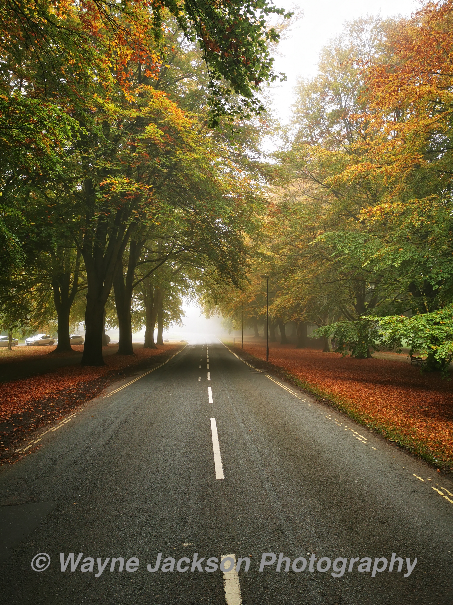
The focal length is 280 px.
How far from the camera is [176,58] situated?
13.2 m

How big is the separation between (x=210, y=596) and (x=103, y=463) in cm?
314

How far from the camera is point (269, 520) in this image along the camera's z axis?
3.50 metres

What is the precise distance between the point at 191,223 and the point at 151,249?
14.6m

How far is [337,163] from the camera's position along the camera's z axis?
47.2 ft

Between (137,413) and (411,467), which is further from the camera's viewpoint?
(137,413)

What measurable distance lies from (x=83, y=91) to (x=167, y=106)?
2.77m

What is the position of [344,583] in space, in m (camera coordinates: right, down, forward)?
(1.15, 2.73, 2.69)

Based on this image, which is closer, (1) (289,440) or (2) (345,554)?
(2) (345,554)

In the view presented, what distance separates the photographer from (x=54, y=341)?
42562 millimetres

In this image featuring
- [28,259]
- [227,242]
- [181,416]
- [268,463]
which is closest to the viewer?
[268,463]

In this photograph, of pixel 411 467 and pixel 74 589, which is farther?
pixel 411 467

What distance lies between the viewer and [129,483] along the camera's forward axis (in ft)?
14.0

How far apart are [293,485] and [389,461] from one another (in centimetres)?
220

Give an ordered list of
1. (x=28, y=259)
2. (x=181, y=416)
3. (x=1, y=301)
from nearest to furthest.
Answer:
1. (x=181, y=416)
2. (x=28, y=259)
3. (x=1, y=301)

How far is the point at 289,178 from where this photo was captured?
708 inches

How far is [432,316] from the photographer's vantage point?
26.6 ft

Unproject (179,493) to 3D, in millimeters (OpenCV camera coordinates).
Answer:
(-691, 2799, 4047)

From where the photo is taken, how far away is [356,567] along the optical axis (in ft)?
9.42

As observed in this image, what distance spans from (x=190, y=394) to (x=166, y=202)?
9411 millimetres

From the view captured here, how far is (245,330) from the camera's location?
78.2m

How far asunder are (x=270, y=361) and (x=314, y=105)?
698 inches

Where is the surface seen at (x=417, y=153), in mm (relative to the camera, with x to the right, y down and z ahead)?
(7496, -5845, 10828)
